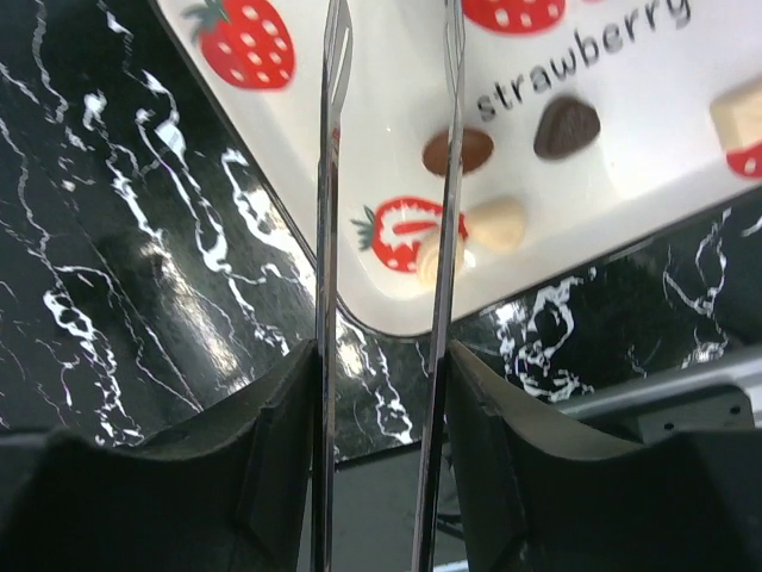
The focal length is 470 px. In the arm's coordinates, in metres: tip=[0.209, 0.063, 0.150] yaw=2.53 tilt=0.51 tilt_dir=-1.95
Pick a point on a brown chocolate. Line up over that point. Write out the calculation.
Brown chocolate: pixel (569, 124)
Spot straight below the gripper: (413, 238)
Gap right in the picture ≈ 0.079 m
Gap up in the picture ≈ 0.064 m
Picture right, in the arm's axes = (cos(yaw), sin(yaw)) = (cos(2.53), sin(2.53)) = (-0.819, 0.574)
Picture up, in the arm's axes = (-sin(yaw), cos(yaw)) = (-0.574, -0.819)
Move = gap right × picture right + gap up × picture up = 0.079 × (-0.819, 0.574) + 0.064 × (-0.574, -0.819) = (-0.101, -0.007) m
New position = tip + move = (0.209, 0.063) + (-0.101, -0.007) = (0.108, 0.056) m
Distance to move = √((-0.101)² + (-0.007)²) = 0.101 m
Lined up before moving (within 0.02 m)? 0.101 ≥ 0.02, so no
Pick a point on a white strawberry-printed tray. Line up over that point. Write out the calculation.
White strawberry-printed tray: pixel (649, 62)
Spot straight below the gripper: (413, 238)
Gap right in the picture ≈ 0.118 m
Gap up in the picture ≈ 0.093 m
Picture right, in the arm's axes = (cos(yaw), sin(yaw)) = (cos(2.53), sin(2.53)) = (-0.819, 0.574)
Picture up, in the arm's axes = (-sin(yaw), cos(yaw)) = (-0.574, -0.819)
Move = gap right × picture right + gap up × picture up = 0.118 × (-0.819, 0.574) + 0.093 × (-0.574, -0.819) = (-0.150, -0.008) m
New position = tip + move = (0.209, 0.063) + (-0.150, -0.008) = (0.059, 0.055) m
Distance to move = √((-0.150)² + (-0.008)²) = 0.150 m
Lined up before moving (within 0.02 m)? 0.150 ≥ 0.02, so no
